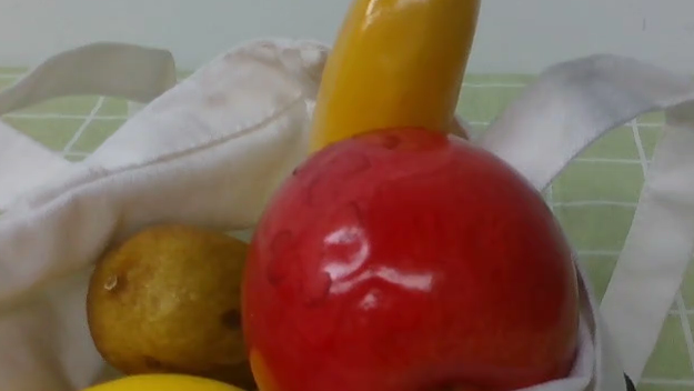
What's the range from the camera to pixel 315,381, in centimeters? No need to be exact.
22 centimeters
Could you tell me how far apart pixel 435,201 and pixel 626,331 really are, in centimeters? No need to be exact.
17 centimeters
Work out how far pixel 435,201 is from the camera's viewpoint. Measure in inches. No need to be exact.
9 inches
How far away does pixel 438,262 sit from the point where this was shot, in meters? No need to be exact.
0.21 meters
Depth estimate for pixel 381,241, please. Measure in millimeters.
214 millimeters
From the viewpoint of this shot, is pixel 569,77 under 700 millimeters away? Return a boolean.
true
